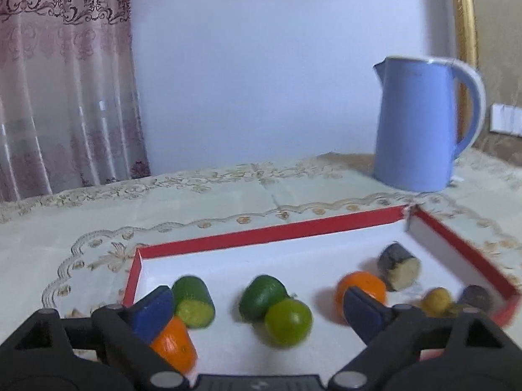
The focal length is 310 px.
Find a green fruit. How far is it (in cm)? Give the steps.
Position in the image: (267, 290)
Edge pixels: (240, 313), (279, 281)
Size in the image = sqrt((279 - 240)**2 + (313 - 281)**2) = 50 px
Real size ~ 4.0 cm
Distance from the camera = focal length * real size / size in the image = 310 * 4.0 / 50 = 24.8 cm
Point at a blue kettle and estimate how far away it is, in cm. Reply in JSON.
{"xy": [418, 146], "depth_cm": 46.1}
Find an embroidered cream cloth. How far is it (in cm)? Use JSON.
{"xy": [63, 250], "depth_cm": 36.0}
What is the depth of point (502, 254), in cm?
29.5
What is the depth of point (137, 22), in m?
1.04
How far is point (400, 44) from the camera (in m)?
0.88
